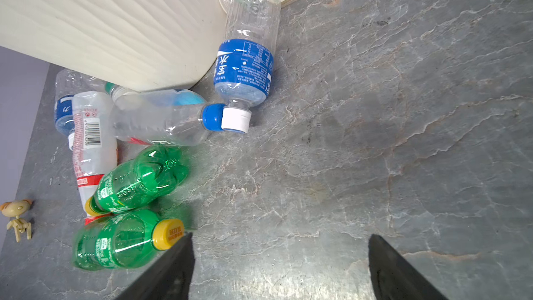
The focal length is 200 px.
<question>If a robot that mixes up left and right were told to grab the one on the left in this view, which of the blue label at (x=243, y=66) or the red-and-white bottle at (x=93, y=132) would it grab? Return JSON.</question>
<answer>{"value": "the blue label"}</answer>
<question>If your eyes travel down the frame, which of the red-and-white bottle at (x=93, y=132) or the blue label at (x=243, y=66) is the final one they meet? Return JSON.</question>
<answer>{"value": "the red-and-white bottle"}</answer>
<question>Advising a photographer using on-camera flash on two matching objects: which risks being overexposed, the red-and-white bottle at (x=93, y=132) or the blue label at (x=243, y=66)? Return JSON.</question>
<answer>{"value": "the blue label"}</answer>
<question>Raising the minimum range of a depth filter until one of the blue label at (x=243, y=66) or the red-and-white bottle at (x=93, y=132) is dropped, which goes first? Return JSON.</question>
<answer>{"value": "the blue label"}</answer>
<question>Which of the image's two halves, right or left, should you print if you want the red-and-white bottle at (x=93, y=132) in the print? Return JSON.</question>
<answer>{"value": "left"}</answer>
